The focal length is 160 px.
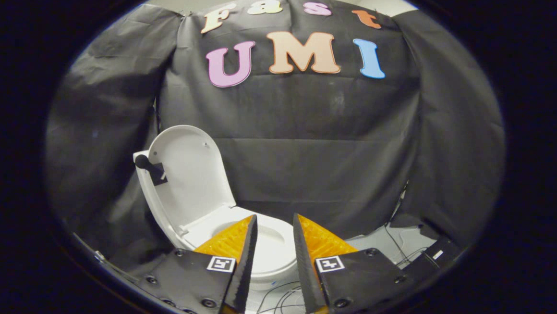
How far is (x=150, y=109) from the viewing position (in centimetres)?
64.2

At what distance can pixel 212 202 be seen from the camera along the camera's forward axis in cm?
58.4

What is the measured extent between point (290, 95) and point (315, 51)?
29.4cm

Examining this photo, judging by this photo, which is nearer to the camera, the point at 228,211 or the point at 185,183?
the point at 185,183

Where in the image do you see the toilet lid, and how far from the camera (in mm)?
(190, 179), 501 mm

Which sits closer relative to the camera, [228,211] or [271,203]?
[228,211]

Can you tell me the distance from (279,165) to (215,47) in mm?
860

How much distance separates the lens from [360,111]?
66.8 cm

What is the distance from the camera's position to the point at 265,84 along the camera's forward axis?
68.7 cm

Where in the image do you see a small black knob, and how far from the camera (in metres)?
(147, 164), 0.326 metres

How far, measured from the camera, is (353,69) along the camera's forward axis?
58.8 cm

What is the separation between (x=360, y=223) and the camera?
0.78m

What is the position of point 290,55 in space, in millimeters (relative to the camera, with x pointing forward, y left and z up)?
(595, -57, 549)

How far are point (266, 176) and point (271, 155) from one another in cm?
13.0

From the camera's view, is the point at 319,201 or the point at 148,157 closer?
the point at 148,157

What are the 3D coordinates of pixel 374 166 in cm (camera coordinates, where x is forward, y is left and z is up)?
(72.6, -50.9, -5.6)

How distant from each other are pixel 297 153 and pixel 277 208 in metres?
0.37

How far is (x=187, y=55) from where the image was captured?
0.65 m

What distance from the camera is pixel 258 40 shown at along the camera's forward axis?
1.929ft
